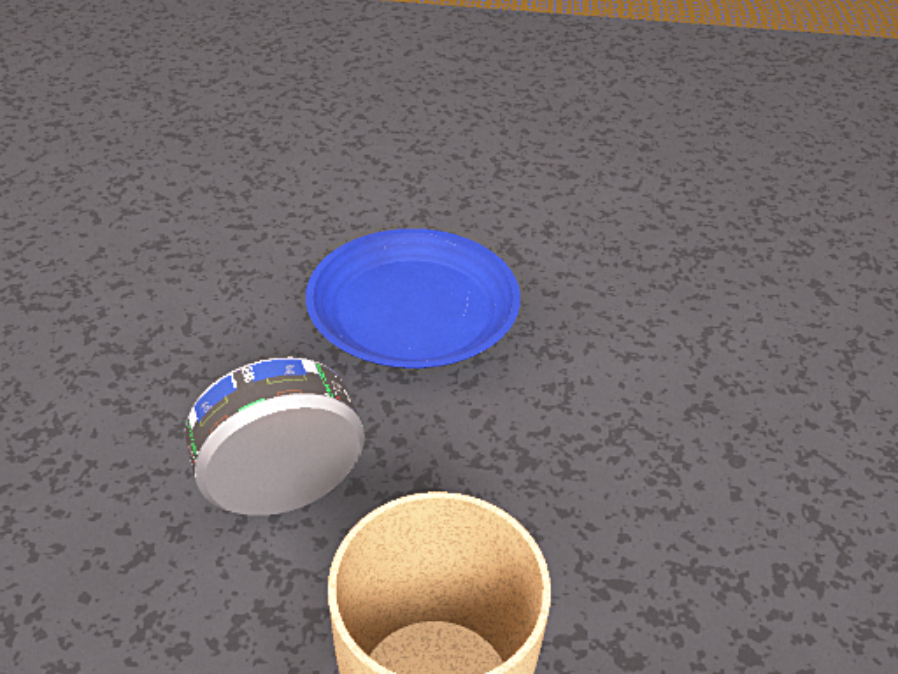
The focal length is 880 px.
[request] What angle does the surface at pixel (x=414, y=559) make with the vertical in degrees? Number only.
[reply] 2
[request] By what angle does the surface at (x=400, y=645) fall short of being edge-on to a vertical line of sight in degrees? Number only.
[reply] 90
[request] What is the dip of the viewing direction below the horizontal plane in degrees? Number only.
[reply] 43
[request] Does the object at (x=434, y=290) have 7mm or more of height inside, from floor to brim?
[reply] Yes.
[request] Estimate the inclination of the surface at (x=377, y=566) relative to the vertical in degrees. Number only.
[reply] 1
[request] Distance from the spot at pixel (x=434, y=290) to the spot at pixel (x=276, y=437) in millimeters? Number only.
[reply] 205
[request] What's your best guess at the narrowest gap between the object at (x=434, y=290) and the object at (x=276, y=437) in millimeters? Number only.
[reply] 56
